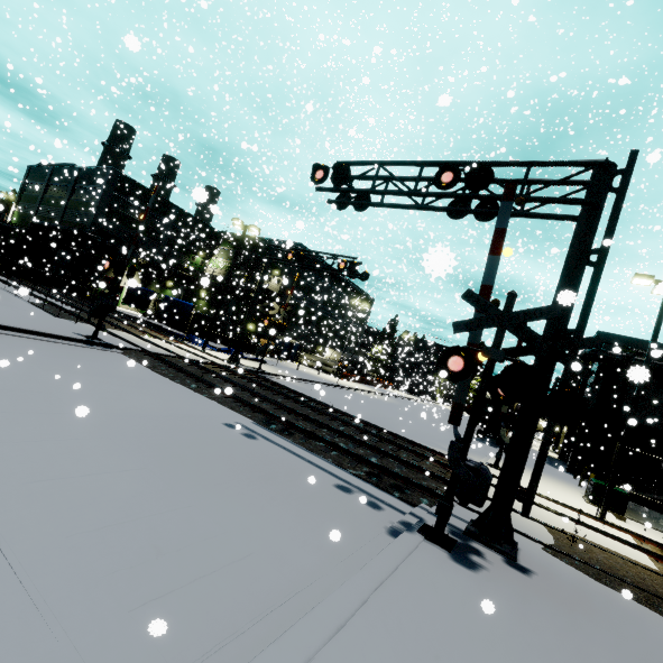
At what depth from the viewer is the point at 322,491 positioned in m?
8.15

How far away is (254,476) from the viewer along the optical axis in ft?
25.6

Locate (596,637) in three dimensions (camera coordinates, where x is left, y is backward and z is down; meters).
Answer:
(-3.99, -5.28, 4.62)

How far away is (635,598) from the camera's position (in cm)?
715

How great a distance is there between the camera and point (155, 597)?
381 cm

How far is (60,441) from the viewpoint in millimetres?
6556

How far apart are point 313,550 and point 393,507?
11.6 ft

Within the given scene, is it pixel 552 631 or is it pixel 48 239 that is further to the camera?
pixel 48 239

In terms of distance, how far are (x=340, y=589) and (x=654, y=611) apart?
7051 millimetres

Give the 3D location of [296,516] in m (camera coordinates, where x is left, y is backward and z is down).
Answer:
(0.64, -6.60, 3.44)

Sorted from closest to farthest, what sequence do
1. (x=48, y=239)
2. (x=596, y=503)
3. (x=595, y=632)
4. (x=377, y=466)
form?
(x=595, y=632)
(x=377, y=466)
(x=596, y=503)
(x=48, y=239)

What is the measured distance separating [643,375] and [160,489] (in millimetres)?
6803

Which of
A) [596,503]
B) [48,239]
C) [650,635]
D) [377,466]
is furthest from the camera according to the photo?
[48,239]

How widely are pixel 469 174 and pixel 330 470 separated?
8.51 m

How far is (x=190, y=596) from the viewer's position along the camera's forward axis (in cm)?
398

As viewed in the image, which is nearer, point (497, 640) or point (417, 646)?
point (417, 646)

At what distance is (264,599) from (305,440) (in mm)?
7465

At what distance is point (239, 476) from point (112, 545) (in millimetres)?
3282

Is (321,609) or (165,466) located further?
(165,466)

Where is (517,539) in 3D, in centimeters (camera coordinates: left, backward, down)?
(-446, -845, 498)

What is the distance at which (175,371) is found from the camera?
15.8 metres

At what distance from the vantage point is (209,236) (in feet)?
176

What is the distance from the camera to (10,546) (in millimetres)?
3865
